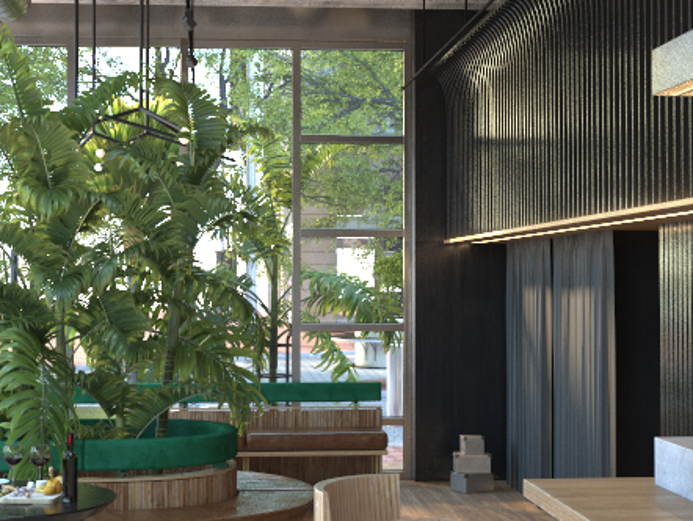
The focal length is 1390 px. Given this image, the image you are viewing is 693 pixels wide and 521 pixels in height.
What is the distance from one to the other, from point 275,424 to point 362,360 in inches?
37.4

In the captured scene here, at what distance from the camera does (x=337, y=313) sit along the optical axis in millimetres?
12069

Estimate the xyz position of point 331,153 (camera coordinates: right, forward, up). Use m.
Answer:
(-0.13, 12.08, 0.93)

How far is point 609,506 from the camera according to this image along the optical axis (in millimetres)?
4086

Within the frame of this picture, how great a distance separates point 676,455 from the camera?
170 inches

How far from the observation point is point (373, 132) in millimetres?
12119

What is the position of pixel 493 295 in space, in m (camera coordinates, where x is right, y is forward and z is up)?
(1.26, 11.97, -0.30)

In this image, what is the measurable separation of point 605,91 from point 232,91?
535 cm

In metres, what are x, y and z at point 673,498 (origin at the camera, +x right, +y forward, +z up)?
(0.99, 4.23, -0.72)

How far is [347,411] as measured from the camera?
1188cm

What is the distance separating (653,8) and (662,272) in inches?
75.9

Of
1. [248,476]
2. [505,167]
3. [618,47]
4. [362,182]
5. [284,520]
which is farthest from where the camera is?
[362,182]

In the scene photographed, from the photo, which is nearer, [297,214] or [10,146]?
[10,146]

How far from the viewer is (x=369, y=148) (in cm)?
1212

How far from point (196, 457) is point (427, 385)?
175 inches

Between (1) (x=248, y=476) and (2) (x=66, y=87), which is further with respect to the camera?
(2) (x=66, y=87)

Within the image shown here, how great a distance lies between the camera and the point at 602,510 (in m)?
4.00

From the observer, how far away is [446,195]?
470 inches

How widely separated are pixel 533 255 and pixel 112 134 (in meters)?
3.79

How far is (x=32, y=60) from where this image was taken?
11.8 metres

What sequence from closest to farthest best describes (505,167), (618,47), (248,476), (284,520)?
(618,47) → (284,520) → (248,476) → (505,167)

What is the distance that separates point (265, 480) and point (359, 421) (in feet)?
10.9

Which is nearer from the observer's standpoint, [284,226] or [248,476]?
[248,476]
